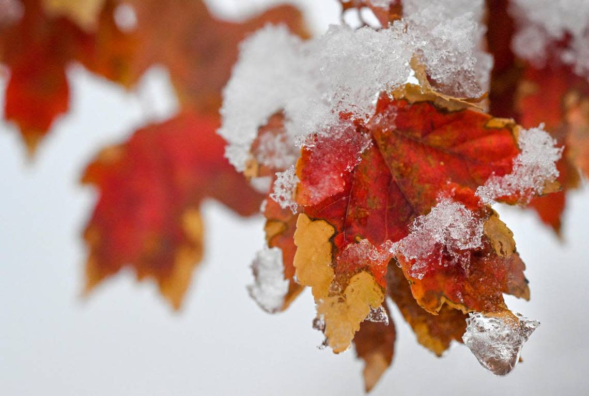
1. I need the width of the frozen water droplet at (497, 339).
About 1.8 cm.
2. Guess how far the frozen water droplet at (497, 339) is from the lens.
Roughly 15.2 cm.
